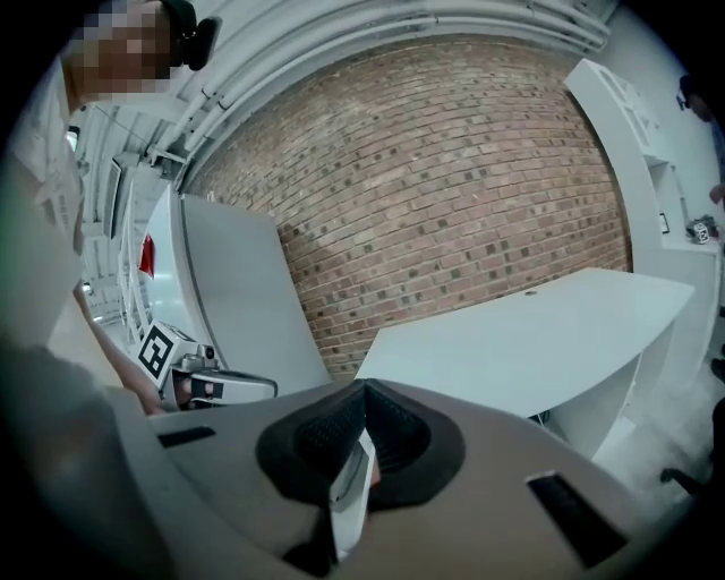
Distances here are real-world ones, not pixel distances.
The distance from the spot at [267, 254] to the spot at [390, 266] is 23.4 inches.
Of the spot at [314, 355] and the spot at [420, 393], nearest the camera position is the spot at [420, 393].
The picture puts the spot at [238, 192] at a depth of 37.6 inches.
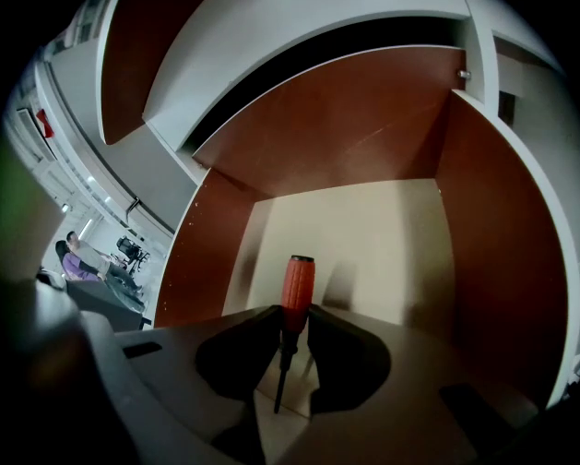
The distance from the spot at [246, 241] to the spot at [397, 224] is 8.4 inches.
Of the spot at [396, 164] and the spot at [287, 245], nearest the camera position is the spot at [396, 164].
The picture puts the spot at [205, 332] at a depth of 2.0 inches.
